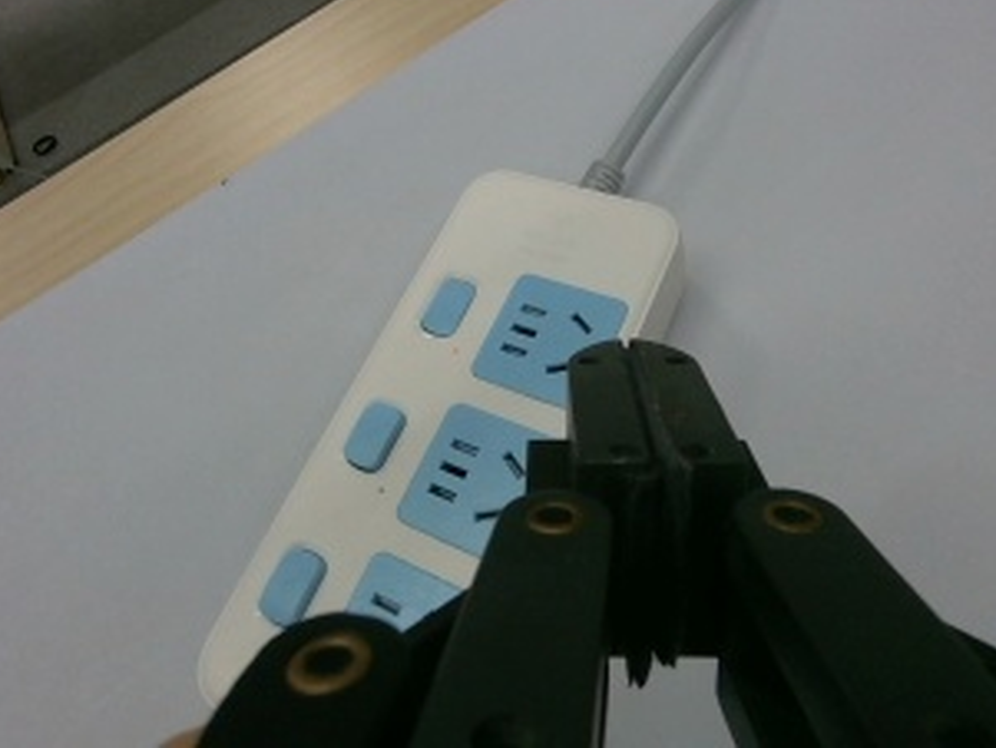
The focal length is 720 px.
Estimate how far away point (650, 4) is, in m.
0.294
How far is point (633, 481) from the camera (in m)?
0.081
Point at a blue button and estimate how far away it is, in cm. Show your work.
Position in the image: (299, 574)
Endpoints: (275, 619), (309, 551)
Size in pixels = sqrt((309 - 275)^2 + (619 - 551)^2) = 76 px
Real size: about 1.8 cm
Distance from the camera = focal length * real size / size in pixels = 720 * 1.8 / 76 = 17.1 cm
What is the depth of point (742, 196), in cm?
24.3
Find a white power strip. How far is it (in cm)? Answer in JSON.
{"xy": [547, 276], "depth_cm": 20.5}
